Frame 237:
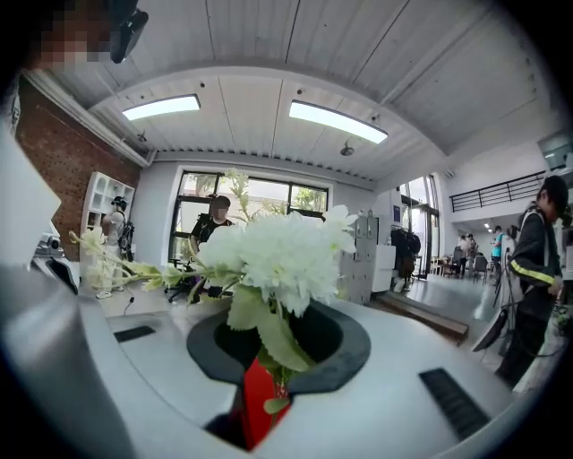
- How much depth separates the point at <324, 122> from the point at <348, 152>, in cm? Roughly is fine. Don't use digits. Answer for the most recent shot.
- Forty-one centimetres.
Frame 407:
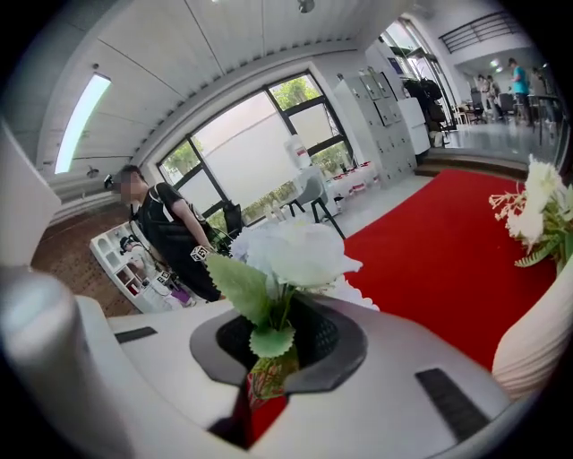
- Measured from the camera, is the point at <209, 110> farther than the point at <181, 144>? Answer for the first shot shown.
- No.
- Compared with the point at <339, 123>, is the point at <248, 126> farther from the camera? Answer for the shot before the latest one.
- Yes.
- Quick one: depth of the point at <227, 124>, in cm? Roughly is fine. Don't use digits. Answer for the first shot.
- One hundred seventy-five centimetres.
